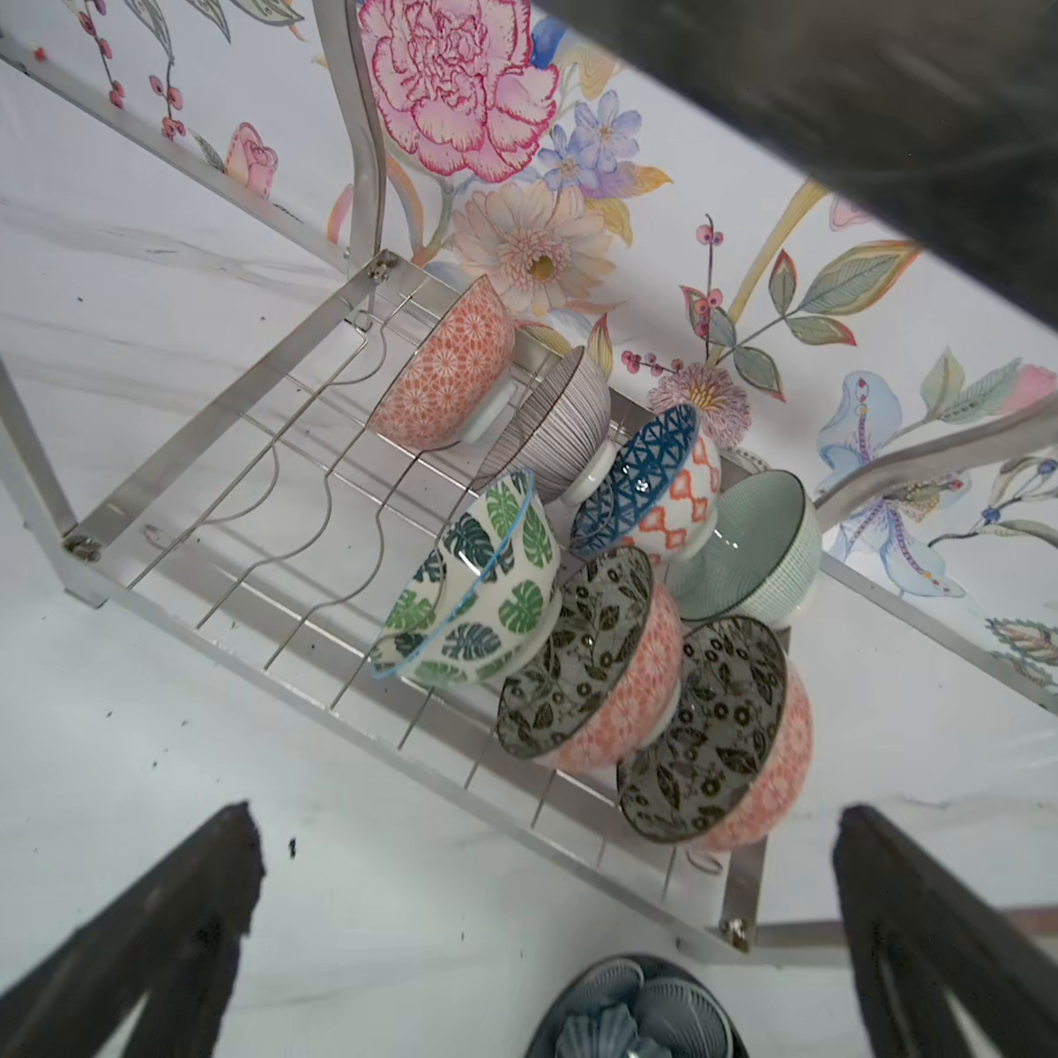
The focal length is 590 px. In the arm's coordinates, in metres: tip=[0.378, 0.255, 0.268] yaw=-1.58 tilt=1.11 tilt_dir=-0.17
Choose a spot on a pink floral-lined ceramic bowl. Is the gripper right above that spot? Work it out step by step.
Pink floral-lined ceramic bowl: pixel (443, 402)
Going straight down, the gripper lands at: (373, 915)
Gap right in the picture ≈ -0.006 m (as if seen from straight overhead; perspective puts the point's pixel right of the landing spot)
Gap up in the picture ≈ 0.223 m
Picture right, in the arm's axes = (cos(yaw), sin(yaw)) = (cos(-1.58), sin(-1.58)) = (-0.009, -1.000)
Picture up, in the arm's axes = (-sin(yaw), cos(yaw)) = (1.000, -0.009)
Move = gap right × picture right + gap up × picture up = -0.006 × (-0.009, -1.000) + 0.223 × (1.000, -0.009) = (0.223, 0.004) m
Target = tip + move = (0.378, 0.255) + (0.223, 0.004) = (0.601, 0.259) m
Distance to move = √(0.223² + 0.004²) = 0.223 m
Lined up (within 0.02 m)? 0.223 ≥ 0.02, so no
